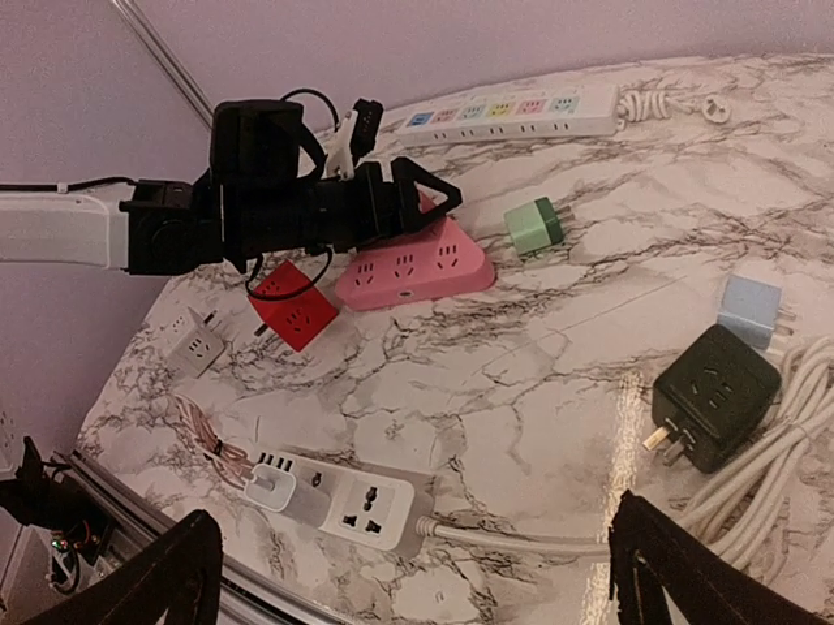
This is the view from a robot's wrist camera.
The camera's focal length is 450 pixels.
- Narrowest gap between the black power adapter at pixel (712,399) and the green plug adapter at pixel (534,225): 0.18m
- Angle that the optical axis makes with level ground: 44 deg
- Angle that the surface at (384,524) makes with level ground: 2 deg
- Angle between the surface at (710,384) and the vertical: 88 deg
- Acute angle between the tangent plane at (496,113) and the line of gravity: 87 deg
